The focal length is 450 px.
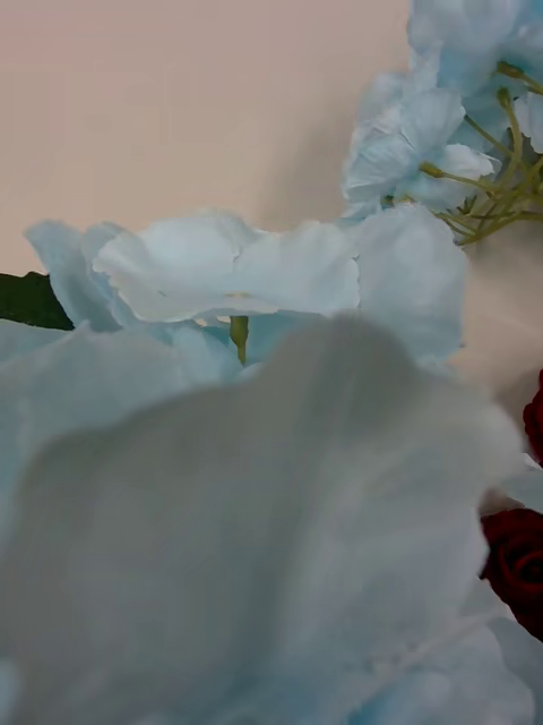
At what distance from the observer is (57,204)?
8.93 inches

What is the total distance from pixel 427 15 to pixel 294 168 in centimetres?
9.0

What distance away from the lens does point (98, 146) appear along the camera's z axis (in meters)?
0.225

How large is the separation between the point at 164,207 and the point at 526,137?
0.164 metres

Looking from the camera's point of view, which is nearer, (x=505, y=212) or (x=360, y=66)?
(x=505, y=212)

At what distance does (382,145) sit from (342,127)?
7.9cm

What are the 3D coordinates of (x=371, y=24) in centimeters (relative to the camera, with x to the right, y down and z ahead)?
(5.1, -17.0, 22.0)

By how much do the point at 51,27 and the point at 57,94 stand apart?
0.034 m

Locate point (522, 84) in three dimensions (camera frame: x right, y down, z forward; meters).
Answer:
(0.088, -0.097, 0.153)

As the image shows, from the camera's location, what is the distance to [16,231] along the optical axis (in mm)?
228

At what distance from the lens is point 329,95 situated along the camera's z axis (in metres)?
0.222

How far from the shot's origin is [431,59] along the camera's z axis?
14.8 cm

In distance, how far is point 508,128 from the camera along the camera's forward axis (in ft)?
0.556

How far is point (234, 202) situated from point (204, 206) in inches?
0.62

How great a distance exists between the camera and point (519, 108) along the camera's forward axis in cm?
16.2

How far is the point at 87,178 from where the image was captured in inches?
8.90

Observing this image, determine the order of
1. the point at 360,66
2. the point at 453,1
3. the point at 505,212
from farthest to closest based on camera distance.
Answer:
the point at 360,66, the point at 505,212, the point at 453,1

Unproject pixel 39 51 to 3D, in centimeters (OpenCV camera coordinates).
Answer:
(-11.8, -16.0, 22.5)

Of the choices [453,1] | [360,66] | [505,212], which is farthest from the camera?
[360,66]

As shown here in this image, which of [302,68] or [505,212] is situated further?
[302,68]

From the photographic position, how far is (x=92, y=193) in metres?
0.226

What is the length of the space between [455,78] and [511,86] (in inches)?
0.88

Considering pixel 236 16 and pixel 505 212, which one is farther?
pixel 236 16
